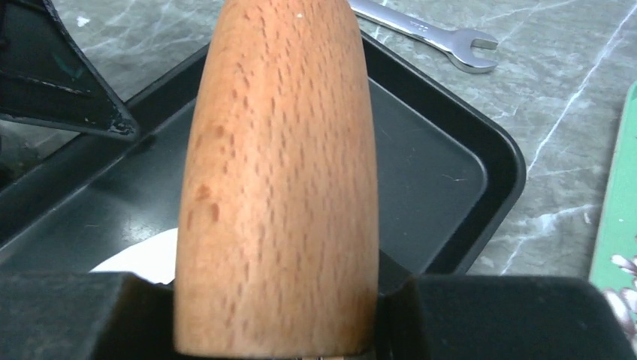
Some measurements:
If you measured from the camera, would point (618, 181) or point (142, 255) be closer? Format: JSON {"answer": "point (142, 255)"}
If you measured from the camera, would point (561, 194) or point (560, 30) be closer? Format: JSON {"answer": "point (561, 194)"}
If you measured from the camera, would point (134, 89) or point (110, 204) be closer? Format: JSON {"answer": "point (110, 204)"}
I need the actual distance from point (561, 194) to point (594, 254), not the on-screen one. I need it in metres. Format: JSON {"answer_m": 0.045}
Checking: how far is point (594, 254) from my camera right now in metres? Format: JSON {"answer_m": 0.216}
